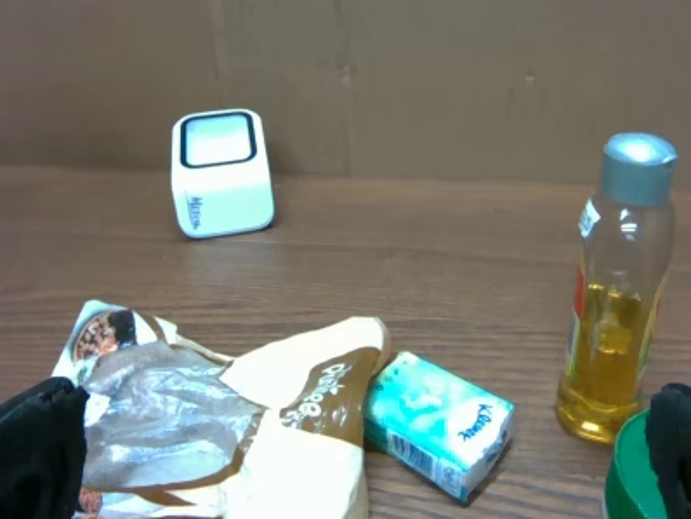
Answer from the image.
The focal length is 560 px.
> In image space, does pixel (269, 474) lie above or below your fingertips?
below
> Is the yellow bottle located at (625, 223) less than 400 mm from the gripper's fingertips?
yes
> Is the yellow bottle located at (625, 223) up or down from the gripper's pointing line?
down
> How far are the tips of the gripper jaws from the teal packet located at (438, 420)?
approx. 216 mm
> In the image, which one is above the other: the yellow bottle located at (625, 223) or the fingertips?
the yellow bottle located at (625, 223)
